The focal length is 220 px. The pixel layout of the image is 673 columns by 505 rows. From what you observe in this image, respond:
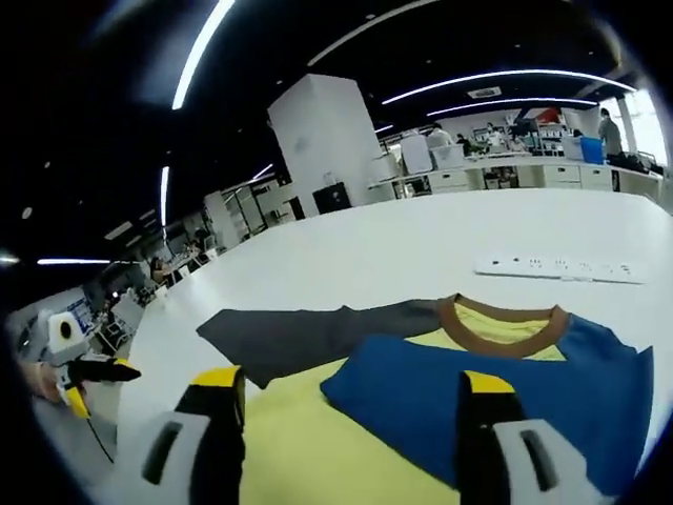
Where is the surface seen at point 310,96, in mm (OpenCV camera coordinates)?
(-478, -2156, 2122)

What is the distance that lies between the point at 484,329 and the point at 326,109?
2.87 m

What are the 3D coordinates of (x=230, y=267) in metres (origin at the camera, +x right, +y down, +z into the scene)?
(-0.493, -0.005, 0.833)

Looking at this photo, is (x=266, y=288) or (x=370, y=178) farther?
(x=370, y=178)

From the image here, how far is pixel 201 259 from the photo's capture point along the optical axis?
4192 millimetres

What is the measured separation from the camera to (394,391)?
0.15m

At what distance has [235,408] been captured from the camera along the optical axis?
67mm

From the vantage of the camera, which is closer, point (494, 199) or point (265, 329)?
point (265, 329)

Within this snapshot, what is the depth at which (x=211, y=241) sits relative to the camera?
4.71 m

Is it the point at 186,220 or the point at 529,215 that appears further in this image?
the point at 186,220

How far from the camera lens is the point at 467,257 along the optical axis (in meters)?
0.31

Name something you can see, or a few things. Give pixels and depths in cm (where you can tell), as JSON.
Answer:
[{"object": "white pillar", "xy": [325, 137], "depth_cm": 234.5}, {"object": "brown collar", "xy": [494, 312], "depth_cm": 18.7}, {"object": "white power strip", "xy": [558, 268]}]

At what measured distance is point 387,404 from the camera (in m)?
0.14

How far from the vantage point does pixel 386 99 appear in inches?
148.46

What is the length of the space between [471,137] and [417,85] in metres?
2.12

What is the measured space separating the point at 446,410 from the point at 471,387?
0.07 metres

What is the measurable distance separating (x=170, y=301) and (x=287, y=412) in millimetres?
895

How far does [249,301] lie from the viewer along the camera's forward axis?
1.414ft
